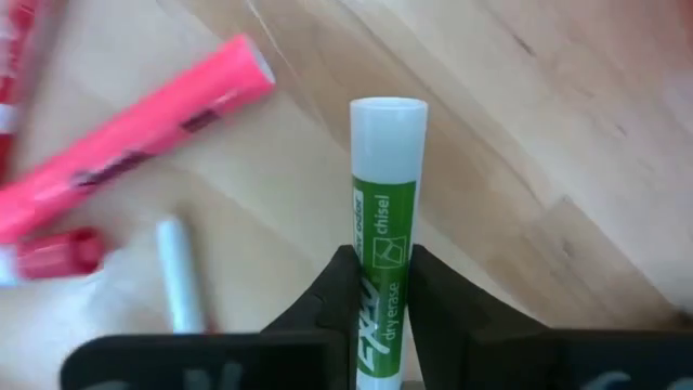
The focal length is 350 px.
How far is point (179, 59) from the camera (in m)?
0.12
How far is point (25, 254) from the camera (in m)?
0.13
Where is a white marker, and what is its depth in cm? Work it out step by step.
Position in the image: (171, 234)
Edge pixels: (165, 278), (195, 273)
Size in pixels = √((195 - 165)² + (278 - 273)²) = 30 px
Real size ≈ 1.2 cm
Distance from the camera = focal length · real size / size in pixels = 350 · 1.2 / 30 = 14.0 cm
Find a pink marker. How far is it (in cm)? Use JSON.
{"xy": [227, 82], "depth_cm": 10.6}
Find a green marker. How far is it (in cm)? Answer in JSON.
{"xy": [388, 118], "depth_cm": 8.0}
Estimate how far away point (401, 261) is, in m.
0.09
